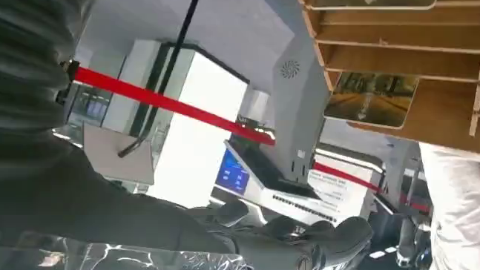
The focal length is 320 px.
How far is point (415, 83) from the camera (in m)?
0.18
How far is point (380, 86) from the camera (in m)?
0.18
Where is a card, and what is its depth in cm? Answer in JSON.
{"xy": [372, 99], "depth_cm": 18.1}
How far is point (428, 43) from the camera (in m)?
0.16
